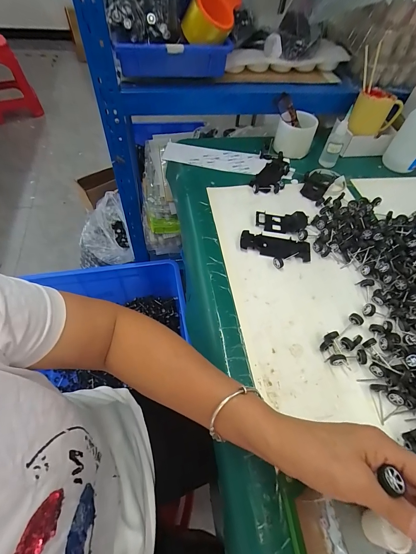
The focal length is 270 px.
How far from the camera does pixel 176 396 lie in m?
0.287

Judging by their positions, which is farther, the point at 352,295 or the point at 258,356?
the point at 352,295

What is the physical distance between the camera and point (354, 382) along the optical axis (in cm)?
36.7

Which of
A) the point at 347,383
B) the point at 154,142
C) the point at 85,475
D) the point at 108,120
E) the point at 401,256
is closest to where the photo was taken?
the point at 85,475

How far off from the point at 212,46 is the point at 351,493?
0.736m

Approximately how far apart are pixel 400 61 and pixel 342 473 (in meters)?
0.874

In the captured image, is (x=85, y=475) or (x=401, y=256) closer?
(x=85, y=475)

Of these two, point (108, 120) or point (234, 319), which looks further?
point (108, 120)

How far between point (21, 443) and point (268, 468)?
25.4 cm

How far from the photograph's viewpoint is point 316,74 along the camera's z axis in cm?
68.2

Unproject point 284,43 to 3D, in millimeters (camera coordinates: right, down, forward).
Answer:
(183, -561, 656)

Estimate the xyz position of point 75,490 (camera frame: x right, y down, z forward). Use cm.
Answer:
(-10.4, 16.7, 21.4)

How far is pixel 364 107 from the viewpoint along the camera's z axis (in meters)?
0.621

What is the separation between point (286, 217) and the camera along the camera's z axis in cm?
54.1

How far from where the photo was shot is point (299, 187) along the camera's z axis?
23.63 inches

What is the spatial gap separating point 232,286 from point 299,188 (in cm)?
30.6

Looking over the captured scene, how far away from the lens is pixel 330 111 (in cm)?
67.5

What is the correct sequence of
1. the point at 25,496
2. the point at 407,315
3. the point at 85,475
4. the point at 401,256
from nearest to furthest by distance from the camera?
the point at 25,496, the point at 85,475, the point at 407,315, the point at 401,256

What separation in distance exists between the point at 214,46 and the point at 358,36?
0.356 m

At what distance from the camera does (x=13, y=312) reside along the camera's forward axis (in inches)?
8.20

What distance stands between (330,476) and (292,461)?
1.11 inches

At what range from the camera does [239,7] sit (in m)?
0.577

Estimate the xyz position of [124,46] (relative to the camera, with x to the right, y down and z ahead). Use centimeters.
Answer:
(-16.1, -44.3, 52.7)
